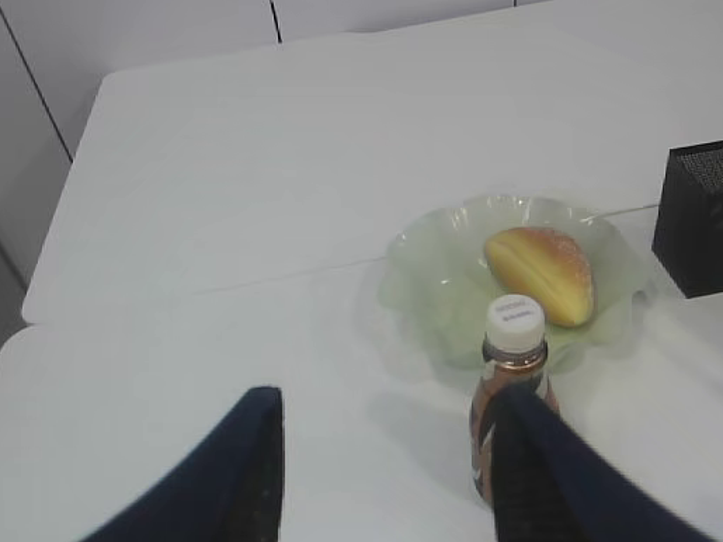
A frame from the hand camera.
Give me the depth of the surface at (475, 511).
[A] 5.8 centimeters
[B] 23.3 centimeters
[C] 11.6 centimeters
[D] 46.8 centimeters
[D]

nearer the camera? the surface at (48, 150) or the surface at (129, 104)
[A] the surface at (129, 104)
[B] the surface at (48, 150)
[A]

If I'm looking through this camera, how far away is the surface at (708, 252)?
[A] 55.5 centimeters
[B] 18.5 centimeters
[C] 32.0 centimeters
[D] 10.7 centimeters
[A]

